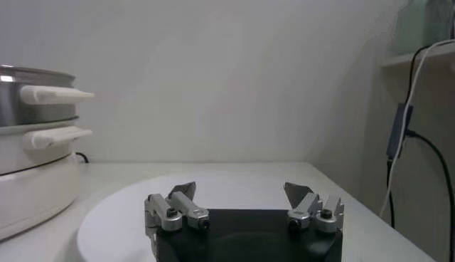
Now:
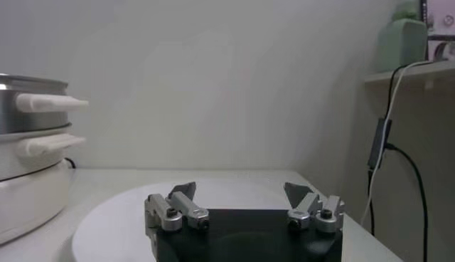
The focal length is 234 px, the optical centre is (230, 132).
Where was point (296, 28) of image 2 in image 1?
[306, 12]
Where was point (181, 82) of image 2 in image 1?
[189, 74]
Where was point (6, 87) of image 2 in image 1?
[12, 80]
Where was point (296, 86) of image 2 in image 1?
[308, 74]
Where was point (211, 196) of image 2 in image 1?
[221, 188]
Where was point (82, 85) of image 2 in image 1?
[92, 80]
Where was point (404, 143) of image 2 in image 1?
[427, 131]
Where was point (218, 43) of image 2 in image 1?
[226, 32]
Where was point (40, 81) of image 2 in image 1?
[44, 73]
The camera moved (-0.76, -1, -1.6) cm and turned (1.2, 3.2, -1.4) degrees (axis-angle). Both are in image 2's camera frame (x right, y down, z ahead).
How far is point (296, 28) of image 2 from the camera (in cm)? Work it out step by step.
In image 1: (306, 12)
Lens distortion: small
Without the rotation = (306, 12) rotated by (-1.2, -3.2, 1.4) degrees = (294, 22)
Parallax in y = 22 − 28 = -6 px, too small to triangulate
Estimated depth ≈ 65.4 cm
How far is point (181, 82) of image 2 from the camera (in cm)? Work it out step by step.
In image 1: (189, 74)
Lens distortion: small
Without the rotation = (189, 74) rotated by (-1.2, -3.2, 1.4) degrees = (177, 77)
Parallax in y = 77 − 82 = -5 px, too small to triangulate
Estimated depth ≈ 65.0 cm
